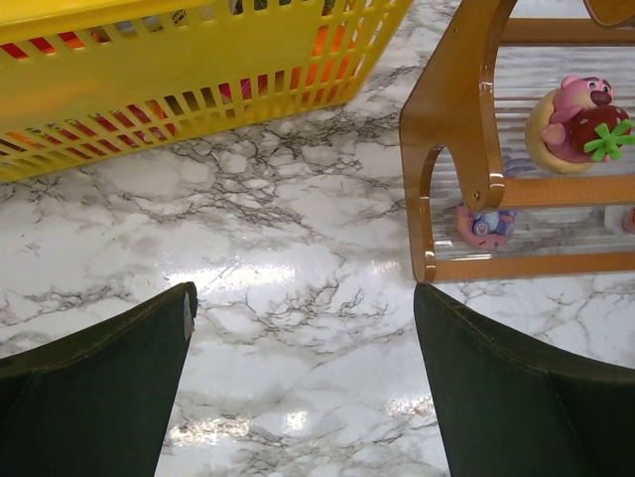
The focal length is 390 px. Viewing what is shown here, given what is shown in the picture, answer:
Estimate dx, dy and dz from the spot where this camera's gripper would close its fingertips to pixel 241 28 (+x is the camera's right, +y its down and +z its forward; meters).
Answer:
(-0.045, -0.159, 0.102)

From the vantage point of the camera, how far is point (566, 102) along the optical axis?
24.9cm

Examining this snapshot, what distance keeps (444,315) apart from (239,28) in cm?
22.9

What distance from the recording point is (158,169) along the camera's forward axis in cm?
41.2

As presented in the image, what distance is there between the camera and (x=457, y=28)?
279 millimetres

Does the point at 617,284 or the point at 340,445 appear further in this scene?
the point at 617,284

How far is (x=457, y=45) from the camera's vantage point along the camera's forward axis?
0.280m

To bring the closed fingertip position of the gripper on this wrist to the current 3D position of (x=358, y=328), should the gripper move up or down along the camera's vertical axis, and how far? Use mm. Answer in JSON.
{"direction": "down", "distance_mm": 69}

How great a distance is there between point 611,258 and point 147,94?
0.475 m

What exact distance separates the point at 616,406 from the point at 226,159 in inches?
16.17

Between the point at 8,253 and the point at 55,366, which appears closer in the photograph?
the point at 55,366

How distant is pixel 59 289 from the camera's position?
384mm

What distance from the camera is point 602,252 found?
40.8cm

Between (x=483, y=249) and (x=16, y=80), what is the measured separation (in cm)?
40.0

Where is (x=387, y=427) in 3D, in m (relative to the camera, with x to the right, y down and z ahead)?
(0.067, 0.184, 0.386)

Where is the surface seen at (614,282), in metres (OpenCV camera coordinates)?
(0.328, 0.044, 0.428)

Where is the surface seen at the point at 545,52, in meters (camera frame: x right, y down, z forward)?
(0.277, -0.235, 0.472)

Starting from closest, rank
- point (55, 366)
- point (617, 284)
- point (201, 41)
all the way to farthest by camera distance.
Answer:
1. point (55, 366)
2. point (201, 41)
3. point (617, 284)

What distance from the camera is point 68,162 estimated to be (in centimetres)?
38.0

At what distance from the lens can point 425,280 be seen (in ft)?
1.270

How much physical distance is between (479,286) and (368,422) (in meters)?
0.183

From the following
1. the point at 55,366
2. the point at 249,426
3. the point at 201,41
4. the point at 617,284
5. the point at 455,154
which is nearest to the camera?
the point at 55,366

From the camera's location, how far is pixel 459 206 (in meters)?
0.396

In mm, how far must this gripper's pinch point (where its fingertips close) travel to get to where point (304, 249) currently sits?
260

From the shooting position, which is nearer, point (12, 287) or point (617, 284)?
point (12, 287)

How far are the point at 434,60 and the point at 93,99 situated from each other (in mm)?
271

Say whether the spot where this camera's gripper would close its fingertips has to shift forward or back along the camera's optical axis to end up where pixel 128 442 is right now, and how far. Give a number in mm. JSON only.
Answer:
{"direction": "back", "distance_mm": 51}
